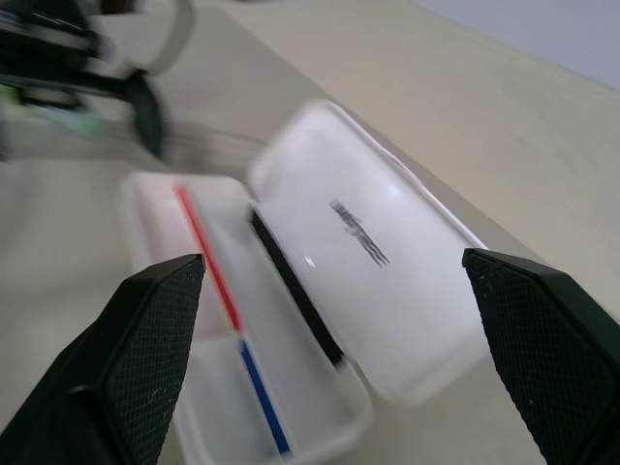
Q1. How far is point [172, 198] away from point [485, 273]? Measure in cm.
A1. approximately 25.6 centimetres

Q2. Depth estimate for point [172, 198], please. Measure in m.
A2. approximately 0.299 metres

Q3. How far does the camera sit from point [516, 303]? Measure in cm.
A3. approximately 7.7 centimetres

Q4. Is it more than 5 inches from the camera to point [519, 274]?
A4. no

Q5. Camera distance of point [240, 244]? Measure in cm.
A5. approximately 27.3 centimetres

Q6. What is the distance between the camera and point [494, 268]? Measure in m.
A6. approximately 0.087 metres

